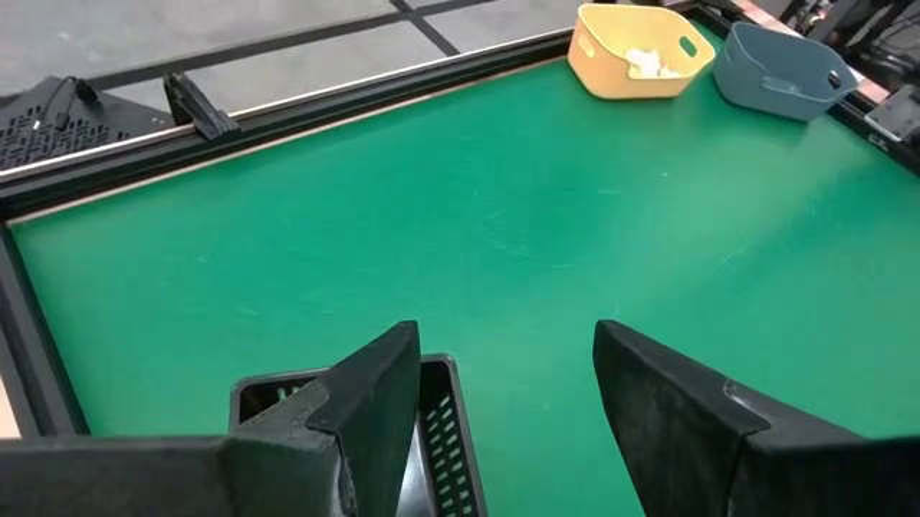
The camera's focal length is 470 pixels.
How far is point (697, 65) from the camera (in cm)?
55.0
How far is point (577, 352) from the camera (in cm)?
34.7
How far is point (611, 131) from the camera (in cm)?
50.8
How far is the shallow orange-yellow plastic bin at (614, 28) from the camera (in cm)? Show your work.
Real size ~ 17.5 cm
Opposite edges: (569, 51), (715, 51)
Size in the image = 715 - 569 = 146 px
Distance from the camera = focal length * real size / size in the image = 470 * 17.5 / 146 = 56.3 cm
